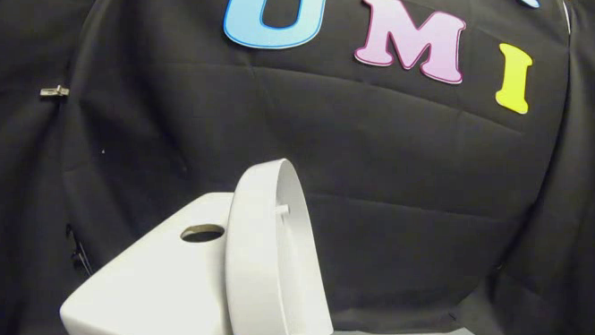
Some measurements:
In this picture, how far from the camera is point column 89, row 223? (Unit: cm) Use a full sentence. The estimated depth of point column 89, row 223 from the camera is 83.6 cm.
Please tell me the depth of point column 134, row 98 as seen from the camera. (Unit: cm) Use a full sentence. Measured from the camera, point column 134, row 98 is 78.0 cm away.
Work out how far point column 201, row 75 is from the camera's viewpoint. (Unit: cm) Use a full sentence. Point column 201, row 75 is at a depth of 76.9 cm.
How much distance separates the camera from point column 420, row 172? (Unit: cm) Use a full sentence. The depth of point column 420, row 172 is 82.9 cm.
